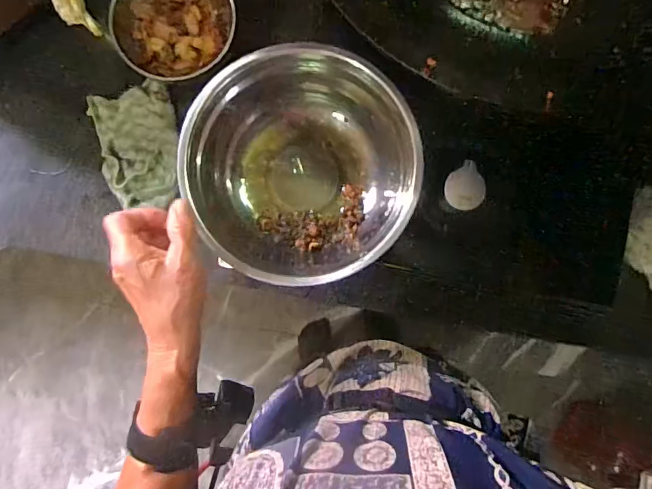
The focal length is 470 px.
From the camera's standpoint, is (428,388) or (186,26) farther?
(186,26)

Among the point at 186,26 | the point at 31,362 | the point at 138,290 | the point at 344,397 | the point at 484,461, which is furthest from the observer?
the point at 31,362

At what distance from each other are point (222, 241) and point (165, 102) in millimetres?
234

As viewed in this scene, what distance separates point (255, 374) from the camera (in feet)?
4.434

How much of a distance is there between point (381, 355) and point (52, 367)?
4.266 ft

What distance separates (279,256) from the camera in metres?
0.454

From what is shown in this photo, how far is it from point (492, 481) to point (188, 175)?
0.329 metres

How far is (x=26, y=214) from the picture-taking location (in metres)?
0.580

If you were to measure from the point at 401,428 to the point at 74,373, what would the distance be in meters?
1.377

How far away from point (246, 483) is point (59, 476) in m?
1.429

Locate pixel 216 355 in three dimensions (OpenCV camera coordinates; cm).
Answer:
(-31.4, 31.9, 134.4)

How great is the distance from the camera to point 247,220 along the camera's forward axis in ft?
1.464

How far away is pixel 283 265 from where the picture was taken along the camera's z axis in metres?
0.454

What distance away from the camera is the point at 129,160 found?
1.802 feet

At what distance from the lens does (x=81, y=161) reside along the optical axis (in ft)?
1.873

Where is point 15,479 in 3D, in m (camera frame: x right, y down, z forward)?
(-0.925, 0.702, 1.388)

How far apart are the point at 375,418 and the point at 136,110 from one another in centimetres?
43.1

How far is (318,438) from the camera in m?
0.326

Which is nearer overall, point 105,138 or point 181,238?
point 181,238

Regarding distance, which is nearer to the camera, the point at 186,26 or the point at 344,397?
the point at 344,397

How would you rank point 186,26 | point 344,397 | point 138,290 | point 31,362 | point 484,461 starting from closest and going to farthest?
point 484,461 → point 138,290 → point 344,397 → point 186,26 → point 31,362

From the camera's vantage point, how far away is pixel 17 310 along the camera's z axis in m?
1.399

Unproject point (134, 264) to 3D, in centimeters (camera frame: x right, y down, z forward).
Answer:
(-14.2, 1.5, 34.8)
